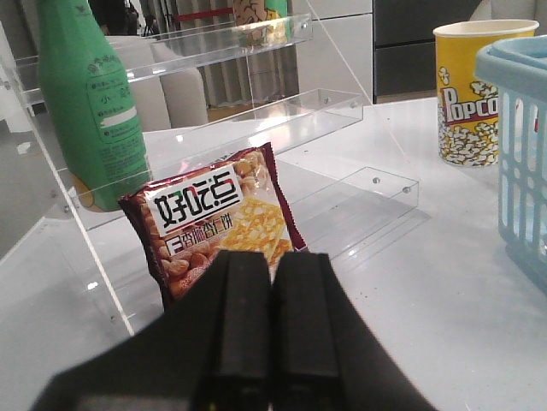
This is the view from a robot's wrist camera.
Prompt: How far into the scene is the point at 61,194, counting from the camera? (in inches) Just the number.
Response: 12.8

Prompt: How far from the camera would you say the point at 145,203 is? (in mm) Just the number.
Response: 319

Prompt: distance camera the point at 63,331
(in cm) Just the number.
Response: 37.8

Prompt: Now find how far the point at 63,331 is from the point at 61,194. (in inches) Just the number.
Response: 5.4

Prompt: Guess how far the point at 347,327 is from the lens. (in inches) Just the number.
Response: 3.3

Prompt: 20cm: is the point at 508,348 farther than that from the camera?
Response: Yes.

